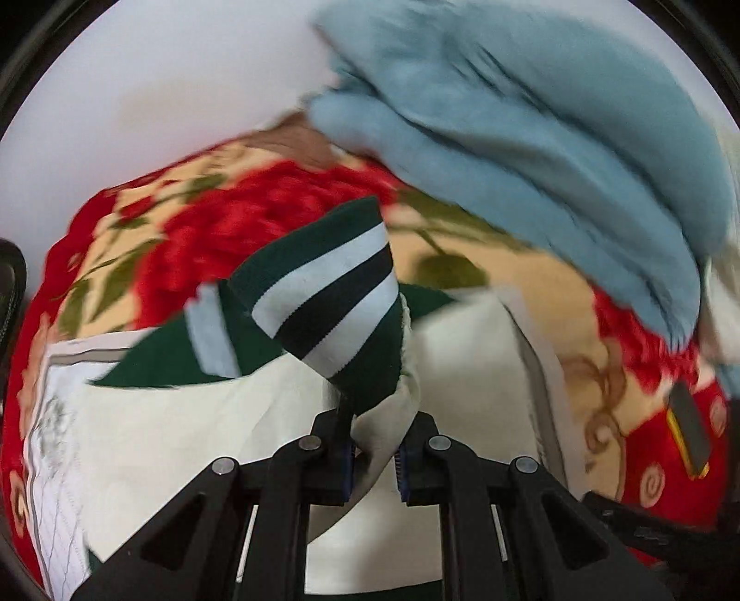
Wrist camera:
Q1. Less than 200 centimetres from the camera: is that where pixel column 186, row 141 is? (Y/N)
A1. Y.

Q2. distance from camera to pixel column 165, row 144 in centimeters? Digits only.
A2. 65.9

Q3. Find the real distance, not the image one, between pixel column 268, row 101 and pixel column 165, row 144. Use centimeters. Digits only.
A3. 40.6

Q4. Along the viewing direction, how far away is pixel column 268, row 101 in centimeters? Digits only.
A4. 70.8

Q5. Pixel column 176, row 113 — depth in centimeters? Digits only.
A5. 59.5

Q6. distance from camera to pixel column 294, row 101 in centimeters? Digits only.
A6. 74.3

